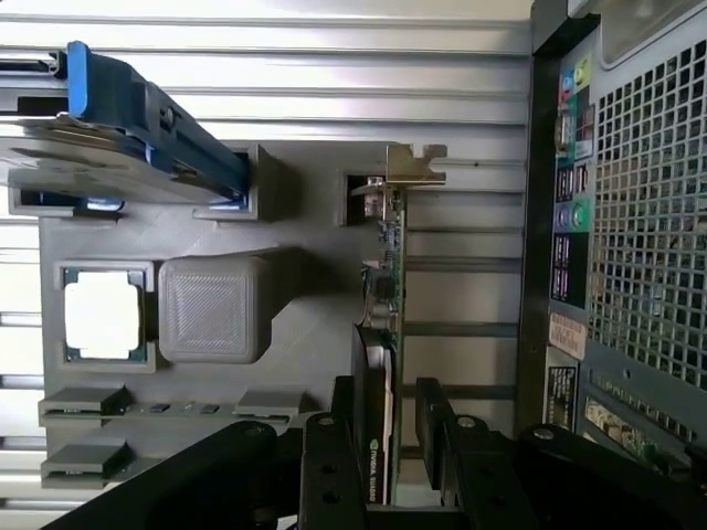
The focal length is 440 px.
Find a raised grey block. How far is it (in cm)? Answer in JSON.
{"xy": [212, 310], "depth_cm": 11.6}
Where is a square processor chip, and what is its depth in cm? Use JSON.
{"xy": [103, 315], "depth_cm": 24.5}
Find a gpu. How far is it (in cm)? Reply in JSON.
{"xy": [387, 277], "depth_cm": 19.0}
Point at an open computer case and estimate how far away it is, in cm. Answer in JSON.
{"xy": [641, 221], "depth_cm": 16.6}
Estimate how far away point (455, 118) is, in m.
0.26
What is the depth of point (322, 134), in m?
0.26
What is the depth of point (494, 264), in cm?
26.1
